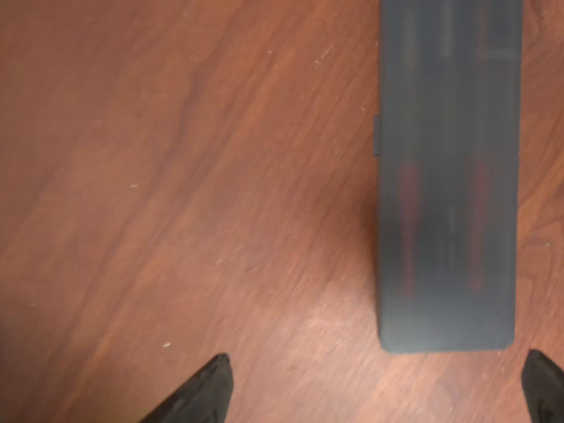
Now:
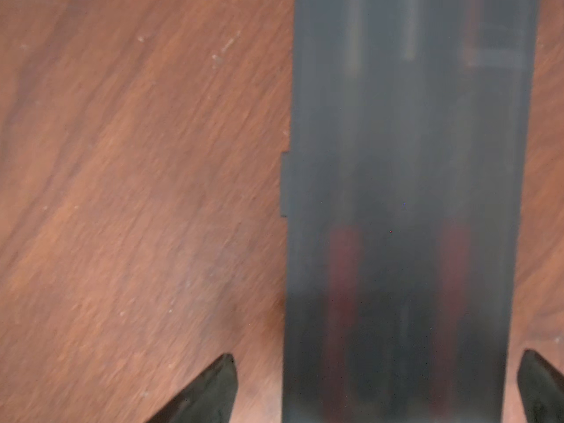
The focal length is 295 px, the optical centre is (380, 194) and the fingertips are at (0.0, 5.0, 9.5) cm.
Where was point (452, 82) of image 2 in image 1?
[470, 71]
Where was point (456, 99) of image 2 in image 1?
[473, 82]
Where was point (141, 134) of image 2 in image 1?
[270, 113]
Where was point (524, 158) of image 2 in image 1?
[519, 119]
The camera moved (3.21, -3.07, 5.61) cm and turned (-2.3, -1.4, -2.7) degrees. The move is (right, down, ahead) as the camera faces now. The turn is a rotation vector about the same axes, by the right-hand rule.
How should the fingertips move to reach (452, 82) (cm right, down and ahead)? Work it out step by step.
Match in image 1: (470, 71)
Lens distortion: small
With the camera's turn undone = (470, 71) rotated by (2.3, 1.4, 2.7) degrees = (486, 60)
Disparity in x = 486 - 452 = 34 px
Pixels from centre = 486 - 380 = 106 px
Depth = (focal length × move right - pixels from centre × move ahead) / disparity = (295 × 3.21 - 106 × 5.61) / 34 = (946.95 - 594.66) / 34 = 352.29 / 34 = 10.4 cm
Right of the camera ≈ 2.5 cm
Down from the camera ≈ -3.7 cm
Offset = (right, down, depth) - fingertips = (2.5, -3.7, 10.4) - (0.0, 5.0, 9.5) = (2.5, -8.7, 0.9) cm
Is that point where the fingertips would close? no
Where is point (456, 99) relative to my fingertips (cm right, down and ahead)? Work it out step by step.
Match in image 1: (473, 82)
Lens distortion: small
With the camera's turn undone = (473, 82) rotated by (2.3, 1.4, 2.7) degrees = (488, 72)
Disparity in x = 488 - 456 = 32 px
Pixels from centre = 488 - 380 = 108 px
Depth = (focal length × move right - pixels from centre × move ahead) / disparity = (295 × 3.21 - 108 × 5.61) / 32 = (946.95 - 605.88) / 32 = 341.07 / 32 = 10.7 cm
Right of the camera ≈ 2.8 cm
Down from the camera ≈ -3.2 cm
Offset = (right, down, depth) - fingertips = (2.8, -3.2, 10.7) - (0.0, 5.0, 9.5) = (2.8, -8.2, 1.2) cm
Is that point where the fingertips would close? no
